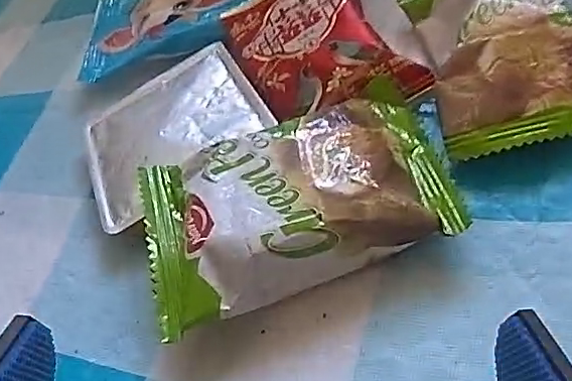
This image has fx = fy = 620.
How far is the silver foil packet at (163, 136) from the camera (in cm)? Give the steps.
True size ≈ 6.3 cm
Edge pixels: (93, 186), (244, 79)
Apparent size = √((244 - 93)² + (186 - 79)²) = 185 px
Distance from the camera = focal length · true size / apparent size = 620 · 6.3 / 185 = 21.1 cm
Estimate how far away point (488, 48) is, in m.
0.168
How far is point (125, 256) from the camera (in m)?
0.191
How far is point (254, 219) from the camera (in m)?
0.153
